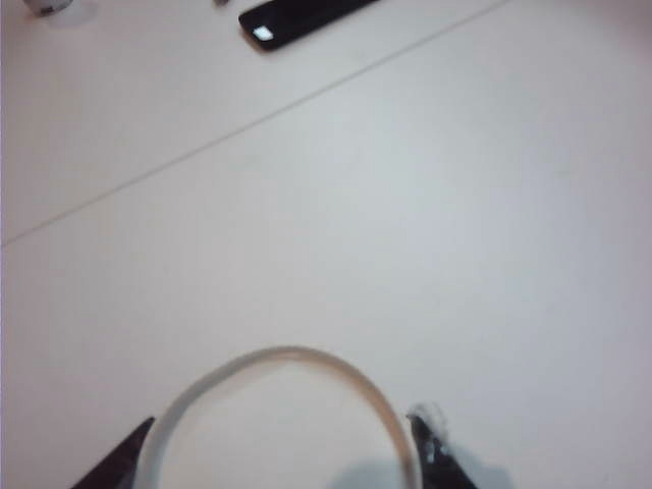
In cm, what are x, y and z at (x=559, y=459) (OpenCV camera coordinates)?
(9.7, 9.3, 19.8)

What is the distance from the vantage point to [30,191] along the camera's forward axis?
40.0 centimetres

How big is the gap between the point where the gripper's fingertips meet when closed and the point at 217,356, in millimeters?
180

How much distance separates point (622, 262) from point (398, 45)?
27.1 cm

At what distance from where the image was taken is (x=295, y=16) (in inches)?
18.32

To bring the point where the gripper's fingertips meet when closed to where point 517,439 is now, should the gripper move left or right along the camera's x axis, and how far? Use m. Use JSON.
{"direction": "right", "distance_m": 0.091}

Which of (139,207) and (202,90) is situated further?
(202,90)

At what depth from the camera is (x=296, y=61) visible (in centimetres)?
43.8

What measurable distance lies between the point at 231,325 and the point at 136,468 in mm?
197

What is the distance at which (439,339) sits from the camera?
24.3 cm

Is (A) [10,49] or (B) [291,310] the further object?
(A) [10,49]

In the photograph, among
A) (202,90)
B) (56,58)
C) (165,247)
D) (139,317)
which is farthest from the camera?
(56,58)

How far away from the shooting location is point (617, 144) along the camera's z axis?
296 millimetres

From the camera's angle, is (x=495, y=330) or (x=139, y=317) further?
(x=139, y=317)

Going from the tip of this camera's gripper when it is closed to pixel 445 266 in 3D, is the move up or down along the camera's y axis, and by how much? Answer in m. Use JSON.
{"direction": "up", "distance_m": 0.024}

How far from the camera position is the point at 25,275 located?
1.112 ft

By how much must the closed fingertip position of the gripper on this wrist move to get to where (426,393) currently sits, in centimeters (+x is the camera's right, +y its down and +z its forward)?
(5.5, 3.7, 13.2)

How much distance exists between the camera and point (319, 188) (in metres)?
0.33

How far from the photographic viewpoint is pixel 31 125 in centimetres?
46.8

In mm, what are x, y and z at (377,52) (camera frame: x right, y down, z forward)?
(41, -171, 418)

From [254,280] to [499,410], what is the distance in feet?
0.52

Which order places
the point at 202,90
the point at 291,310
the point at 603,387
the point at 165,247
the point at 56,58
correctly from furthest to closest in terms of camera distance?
the point at 56,58 > the point at 202,90 > the point at 165,247 > the point at 291,310 > the point at 603,387

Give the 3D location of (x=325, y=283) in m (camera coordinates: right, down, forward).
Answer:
(-0.004, 0.025, 0.279)

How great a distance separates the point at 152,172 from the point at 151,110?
91 millimetres

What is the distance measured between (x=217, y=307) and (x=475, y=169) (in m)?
0.19

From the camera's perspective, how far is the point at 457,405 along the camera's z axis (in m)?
0.22

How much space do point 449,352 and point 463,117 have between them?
186 millimetres
